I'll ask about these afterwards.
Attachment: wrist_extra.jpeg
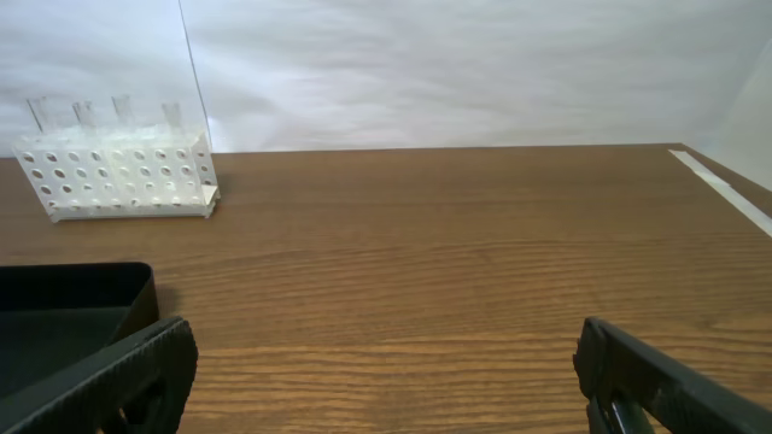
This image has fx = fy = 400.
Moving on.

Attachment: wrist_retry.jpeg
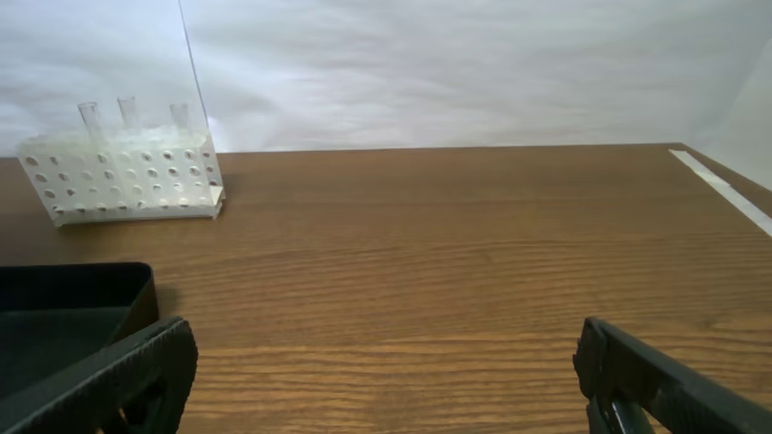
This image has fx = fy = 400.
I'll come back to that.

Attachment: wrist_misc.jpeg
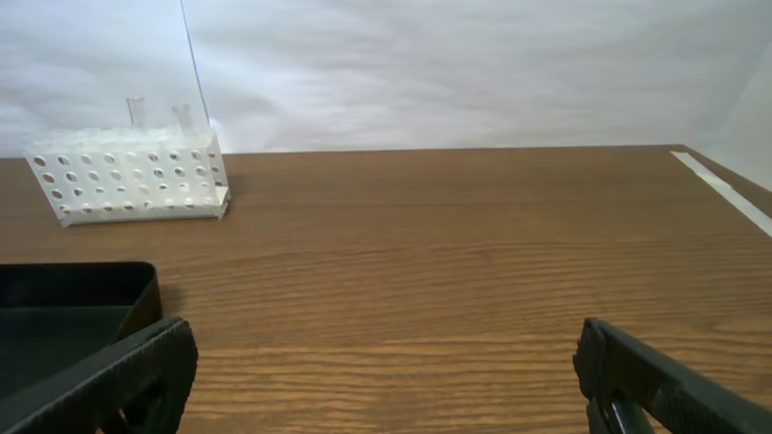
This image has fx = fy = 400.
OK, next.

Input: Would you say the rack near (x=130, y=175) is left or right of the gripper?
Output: left
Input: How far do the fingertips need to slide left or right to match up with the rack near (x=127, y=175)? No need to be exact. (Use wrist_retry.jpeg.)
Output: left by 298mm
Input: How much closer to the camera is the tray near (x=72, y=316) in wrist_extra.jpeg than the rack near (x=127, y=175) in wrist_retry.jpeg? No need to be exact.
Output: 99mm
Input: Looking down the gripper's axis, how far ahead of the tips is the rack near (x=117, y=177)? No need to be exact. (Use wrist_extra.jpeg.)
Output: roughly 291mm
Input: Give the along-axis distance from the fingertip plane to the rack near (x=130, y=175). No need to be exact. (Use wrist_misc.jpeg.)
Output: roughly 294mm
